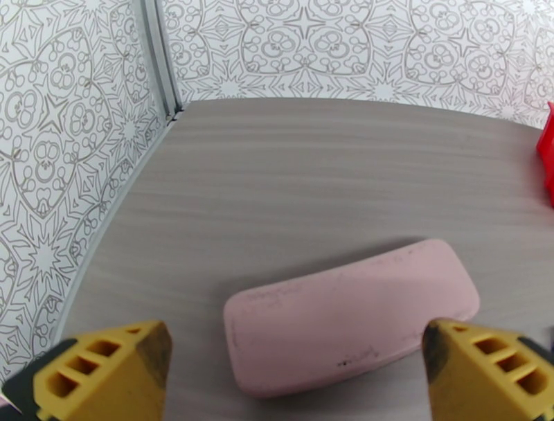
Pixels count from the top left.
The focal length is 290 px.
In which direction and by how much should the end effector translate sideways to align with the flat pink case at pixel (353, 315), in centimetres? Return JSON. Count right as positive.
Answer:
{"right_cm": 3.4}
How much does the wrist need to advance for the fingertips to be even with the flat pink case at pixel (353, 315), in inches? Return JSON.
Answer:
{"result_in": 2.0}
